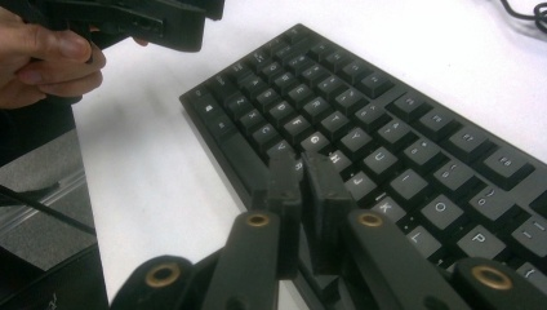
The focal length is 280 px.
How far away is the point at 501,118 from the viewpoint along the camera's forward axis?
169mm

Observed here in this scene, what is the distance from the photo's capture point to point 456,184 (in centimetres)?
13.0

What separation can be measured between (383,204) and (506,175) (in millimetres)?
56

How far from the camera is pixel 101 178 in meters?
0.22

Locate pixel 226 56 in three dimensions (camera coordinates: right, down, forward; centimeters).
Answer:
(-4.6, -10.0, 27.9)

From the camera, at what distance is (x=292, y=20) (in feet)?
0.95

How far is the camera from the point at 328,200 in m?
0.07

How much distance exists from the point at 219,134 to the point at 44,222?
4.090ft

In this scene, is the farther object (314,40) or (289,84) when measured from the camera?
(314,40)

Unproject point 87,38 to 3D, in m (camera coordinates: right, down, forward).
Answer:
(-0.116, -0.073, 0.173)

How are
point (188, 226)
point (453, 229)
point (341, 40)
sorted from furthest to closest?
point (341, 40), point (188, 226), point (453, 229)

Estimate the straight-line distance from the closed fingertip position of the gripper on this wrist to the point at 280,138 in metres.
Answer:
0.07

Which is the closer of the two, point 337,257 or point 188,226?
point 337,257

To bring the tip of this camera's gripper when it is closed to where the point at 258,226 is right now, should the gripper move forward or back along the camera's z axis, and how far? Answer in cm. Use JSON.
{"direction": "back", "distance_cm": 4.7}

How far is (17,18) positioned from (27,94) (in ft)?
0.19

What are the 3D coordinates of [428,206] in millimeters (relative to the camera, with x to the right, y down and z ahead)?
(72, 23, 127)

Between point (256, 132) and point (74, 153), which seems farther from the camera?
point (74, 153)

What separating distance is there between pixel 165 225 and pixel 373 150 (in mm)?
137

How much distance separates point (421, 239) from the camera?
12.0cm

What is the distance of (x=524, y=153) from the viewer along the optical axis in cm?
13.3

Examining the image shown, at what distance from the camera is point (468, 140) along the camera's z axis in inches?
5.54

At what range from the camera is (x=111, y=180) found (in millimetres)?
217

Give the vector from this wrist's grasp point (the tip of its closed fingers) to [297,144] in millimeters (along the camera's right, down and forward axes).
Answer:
(6, -15, 60)

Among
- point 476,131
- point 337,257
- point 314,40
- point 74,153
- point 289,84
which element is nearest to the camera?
point 337,257

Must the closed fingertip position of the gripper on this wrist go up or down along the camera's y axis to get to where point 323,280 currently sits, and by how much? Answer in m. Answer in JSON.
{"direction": "down", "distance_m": 0.043}

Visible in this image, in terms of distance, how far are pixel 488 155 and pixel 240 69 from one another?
0.18m

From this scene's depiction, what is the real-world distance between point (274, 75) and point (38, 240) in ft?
4.10
